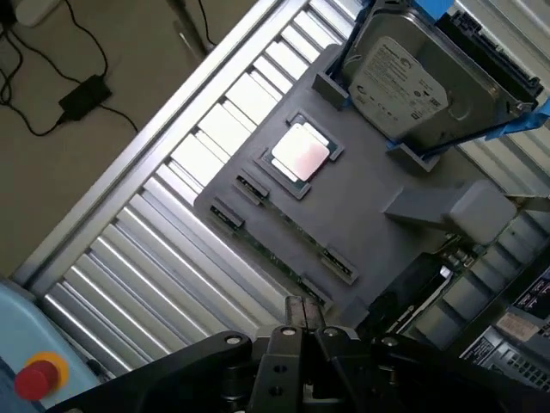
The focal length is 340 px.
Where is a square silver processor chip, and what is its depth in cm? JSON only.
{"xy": [298, 150], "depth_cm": 30.7}
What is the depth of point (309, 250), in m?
0.324
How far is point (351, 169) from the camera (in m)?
0.321
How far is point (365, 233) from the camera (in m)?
0.323
